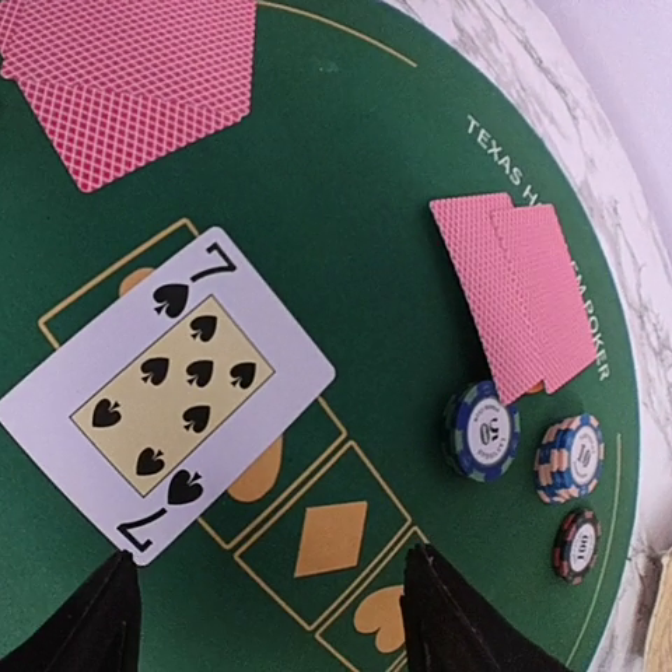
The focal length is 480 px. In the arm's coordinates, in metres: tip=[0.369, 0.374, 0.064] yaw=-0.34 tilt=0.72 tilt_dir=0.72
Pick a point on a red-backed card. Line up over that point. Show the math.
Red-backed card: pixel (483, 266)
Spot straight below the gripper: (210, 529)
Offset right in the picture ≈ 0.116 m
Offset up in the picture ≈ 0.092 m
Picture right, in the arm's axes = (cos(yaw), sin(yaw)) = (cos(-0.34), sin(-0.34)) = (0.943, -0.333)
Picture up, in the arm's axes = (-sin(yaw), cos(yaw)) = (0.333, 0.943)
Move = offset right * picture right + offset up * picture up = 0.116 * (0.943, -0.333) + 0.092 * (0.333, 0.943) = (0.140, 0.048) m
New position = tip + move = (0.369, 0.374) + (0.140, 0.048) = (0.509, 0.422) m
Distance to move = sqrt(0.140^2 + 0.048^2) = 0.148 m
Lined up to begin with (within 0.02 m)? 0.148 >= 0.02, so no
